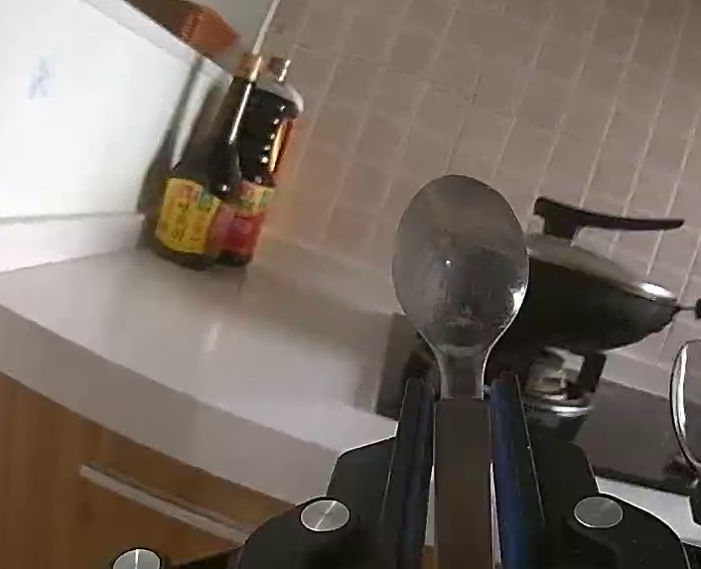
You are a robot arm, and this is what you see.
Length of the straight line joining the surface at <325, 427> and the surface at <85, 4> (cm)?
38.2 centimeters.
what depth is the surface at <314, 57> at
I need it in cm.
89.4 centimeters.
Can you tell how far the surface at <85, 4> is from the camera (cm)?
43.5 centimeters.
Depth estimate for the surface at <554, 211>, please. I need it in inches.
25.3 inches.
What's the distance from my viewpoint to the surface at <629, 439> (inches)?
22.4 inches.
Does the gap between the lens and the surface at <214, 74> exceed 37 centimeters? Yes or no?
Yes.
